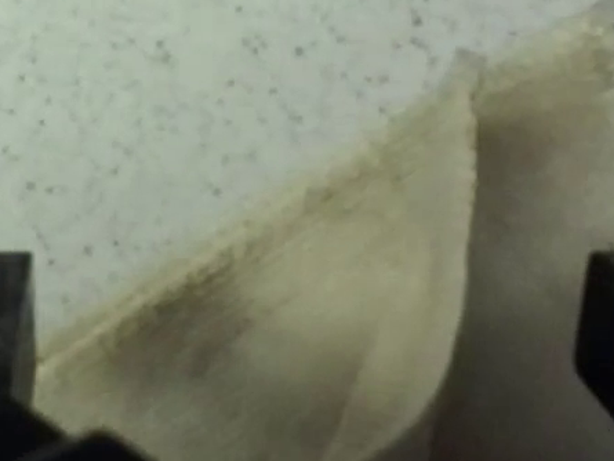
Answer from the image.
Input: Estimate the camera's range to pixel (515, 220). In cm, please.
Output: 20.2 cm
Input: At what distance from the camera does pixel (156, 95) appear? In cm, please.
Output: 19.9 cm
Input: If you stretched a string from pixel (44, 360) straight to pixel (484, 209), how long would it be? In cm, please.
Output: 9.1 cm
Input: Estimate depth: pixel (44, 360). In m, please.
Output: 0.204 m
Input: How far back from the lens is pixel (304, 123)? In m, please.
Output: 0.200 m
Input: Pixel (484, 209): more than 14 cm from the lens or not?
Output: yep
